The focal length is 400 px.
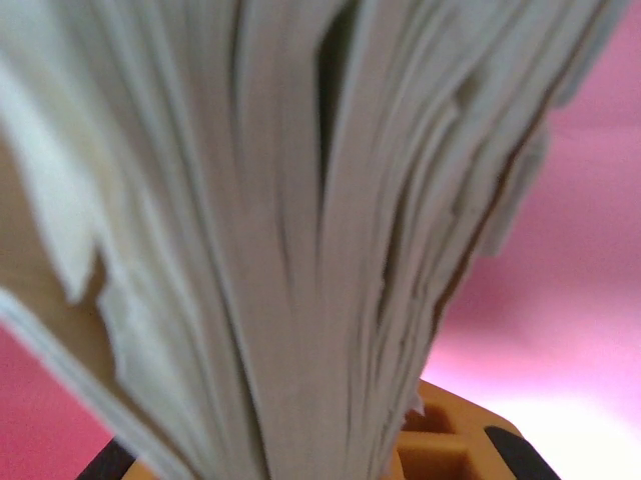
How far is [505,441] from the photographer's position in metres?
0.059

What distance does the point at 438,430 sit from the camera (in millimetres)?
63

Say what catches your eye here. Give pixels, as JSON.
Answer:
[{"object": "book", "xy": [300, 250]}]

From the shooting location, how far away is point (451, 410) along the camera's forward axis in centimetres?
6.8

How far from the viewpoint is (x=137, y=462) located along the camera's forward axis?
0.053 meters

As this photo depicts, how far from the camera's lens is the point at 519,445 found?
59 mm

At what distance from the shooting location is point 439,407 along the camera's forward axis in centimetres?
6.8

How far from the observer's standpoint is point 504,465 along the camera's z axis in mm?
54
